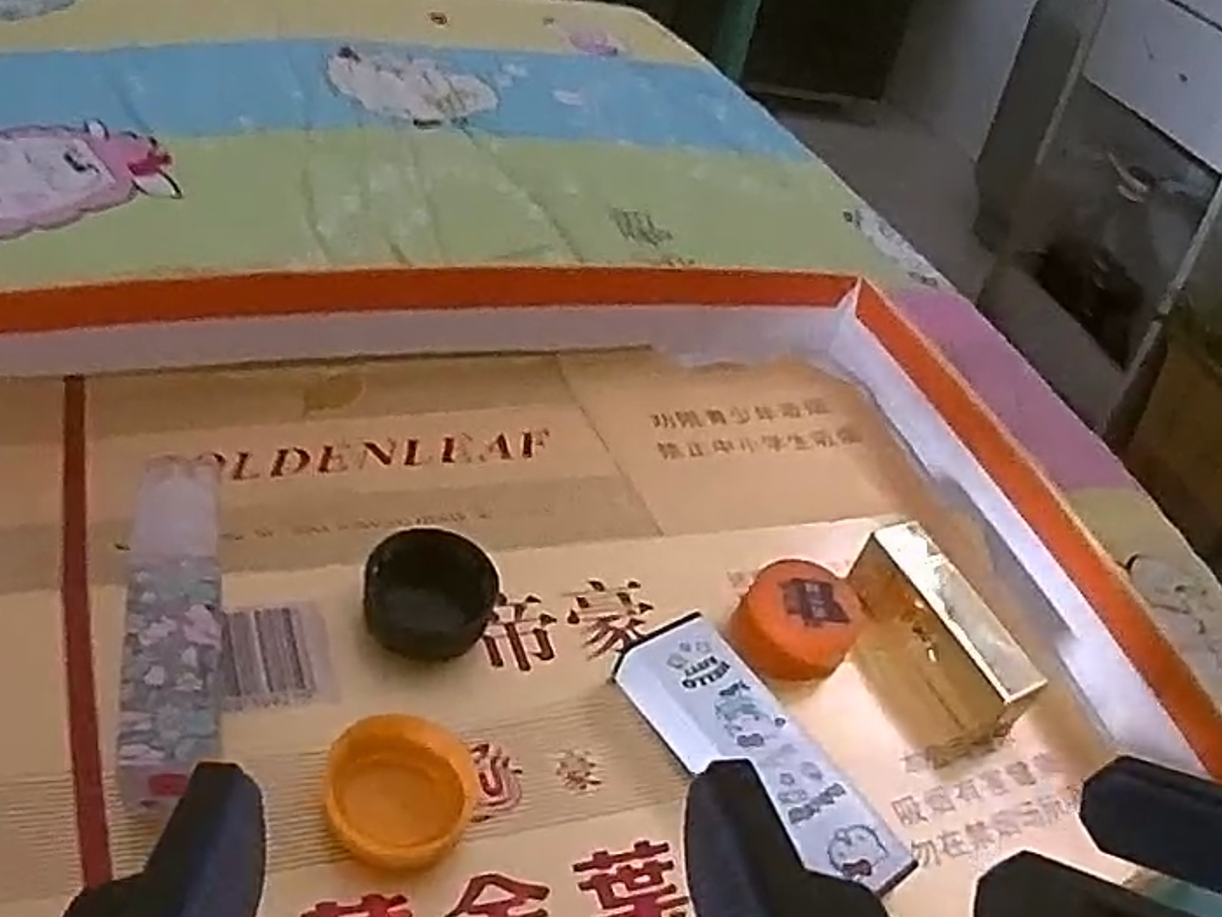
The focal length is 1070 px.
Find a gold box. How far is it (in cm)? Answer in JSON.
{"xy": [950, 645], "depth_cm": 25.1}
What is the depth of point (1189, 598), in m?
0.31
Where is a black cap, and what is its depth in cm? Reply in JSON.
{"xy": [430, 596], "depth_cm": 24.3}
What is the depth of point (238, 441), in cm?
28.8
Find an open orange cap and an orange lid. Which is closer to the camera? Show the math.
Open orange cap: pixel (400, 785), depth ≈ 20.9 cm
Orange lid: pixel (805, 619), depth ≈ 24.9 cm
Compare the depths: 20.9 < 24.9
Closer: open orange cap
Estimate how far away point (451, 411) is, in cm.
31.1
